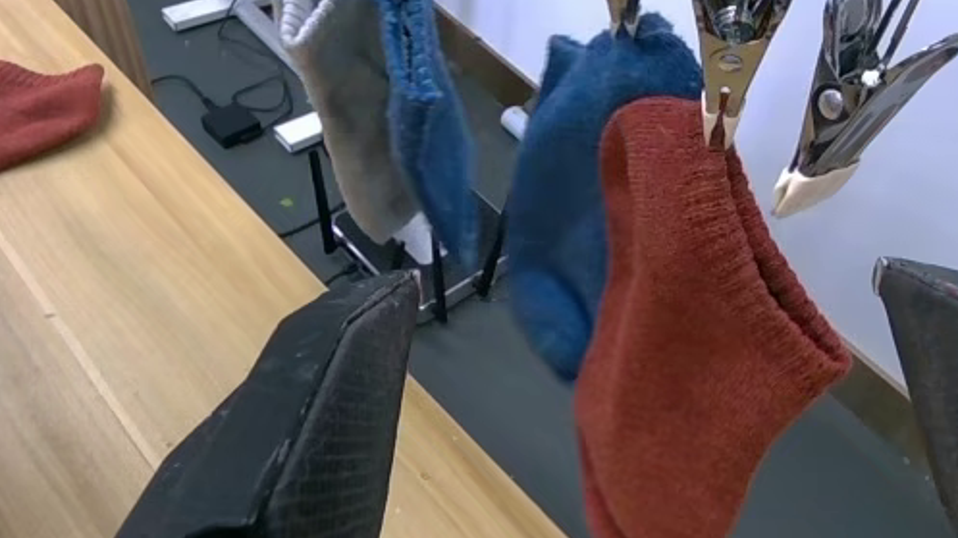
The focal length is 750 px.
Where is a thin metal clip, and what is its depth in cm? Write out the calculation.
Pixel: (858, 93)
Endpoints: (825, 10), (916, 91)
Span in pixels = √((916 - 825)² + (91 - 10)²) = 122 px
Actual span ≈ 2.6 cm
Distance from the camera = focal length · actual span / span in pixels = 750 · 2.6 / 122 = 16.0 cm
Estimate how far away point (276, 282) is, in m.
0.37
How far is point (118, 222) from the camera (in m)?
0.38
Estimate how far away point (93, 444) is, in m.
0.30
